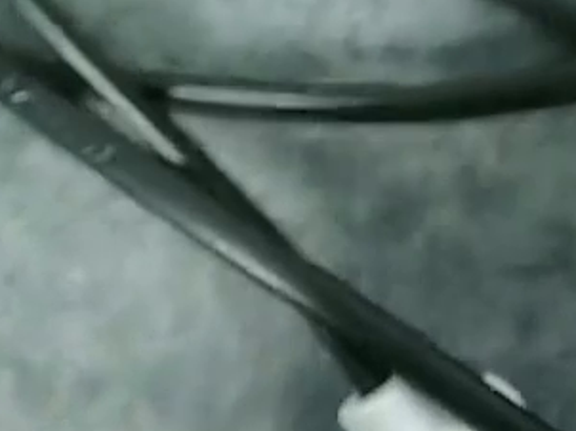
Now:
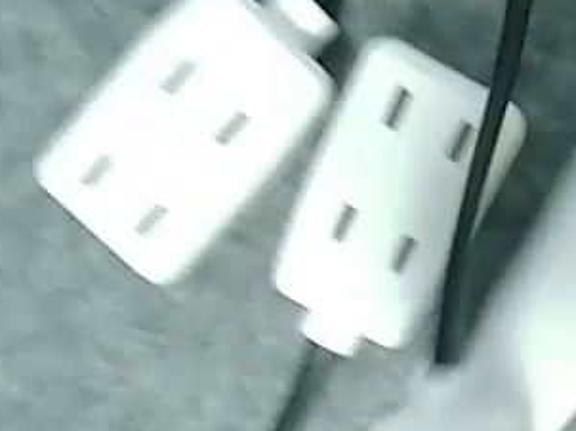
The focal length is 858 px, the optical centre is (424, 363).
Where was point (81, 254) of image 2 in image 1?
out of view
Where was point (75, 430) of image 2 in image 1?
out of view
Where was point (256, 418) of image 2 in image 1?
out of view
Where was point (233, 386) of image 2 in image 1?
out of view
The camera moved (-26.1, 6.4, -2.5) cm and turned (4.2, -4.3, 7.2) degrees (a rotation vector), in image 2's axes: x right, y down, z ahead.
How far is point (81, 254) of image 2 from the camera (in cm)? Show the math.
Same point in image 1: out of view, so can't triangulate
Depth by eye ≈ 18.0 cm
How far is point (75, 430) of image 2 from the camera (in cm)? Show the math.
Same point in image 1: out of view, so can't triangulate
Depth by eye ≈ 19.5 cm
